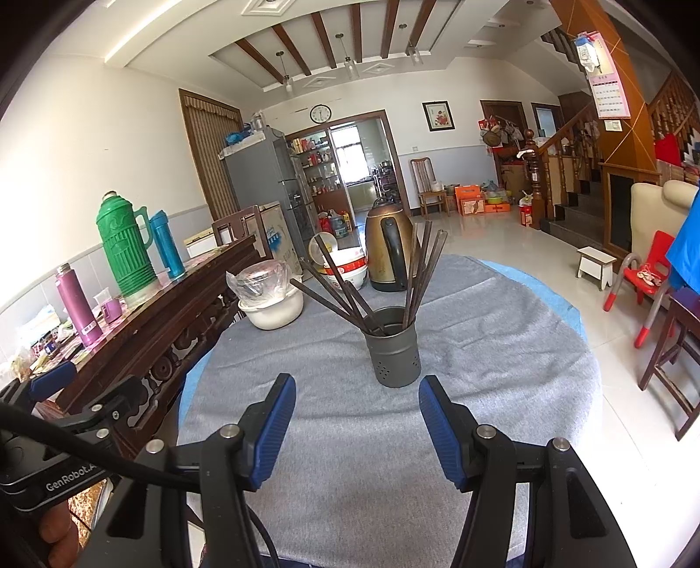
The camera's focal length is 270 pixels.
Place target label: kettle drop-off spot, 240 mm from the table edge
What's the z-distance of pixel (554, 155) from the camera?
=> 2.03 m
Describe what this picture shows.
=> A wide-angle view of a home interior shows a cloth-covered table with a kettle, bowls and a container of chopsticks, with gripper jaws in the foreground and a fridge and wooden staircase behind.
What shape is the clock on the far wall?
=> The wall clock is round.
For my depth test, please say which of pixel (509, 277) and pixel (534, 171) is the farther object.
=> pixel (534, 171)
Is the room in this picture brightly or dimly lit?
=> Brightly lit
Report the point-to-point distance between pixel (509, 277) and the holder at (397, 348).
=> 0.43 m
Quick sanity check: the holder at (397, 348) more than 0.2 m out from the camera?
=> yes
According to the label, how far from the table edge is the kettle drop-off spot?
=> 240 mm
